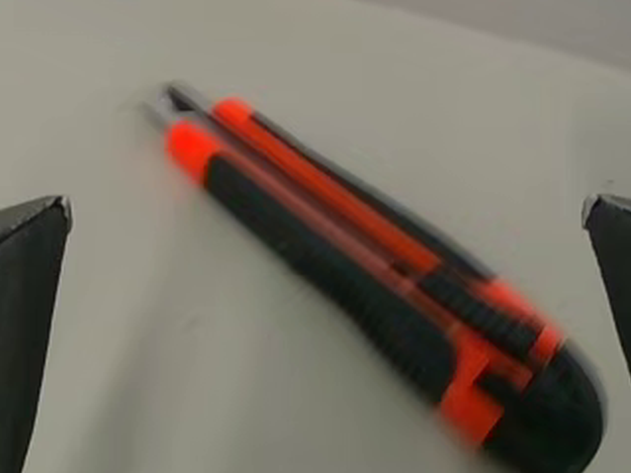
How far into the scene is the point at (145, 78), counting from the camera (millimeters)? 249
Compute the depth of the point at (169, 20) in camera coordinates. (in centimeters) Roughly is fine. 28
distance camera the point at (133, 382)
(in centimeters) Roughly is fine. 17
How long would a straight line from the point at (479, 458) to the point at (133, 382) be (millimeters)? 80
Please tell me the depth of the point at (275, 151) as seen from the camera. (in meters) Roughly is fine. 0.22
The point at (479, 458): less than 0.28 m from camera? yep
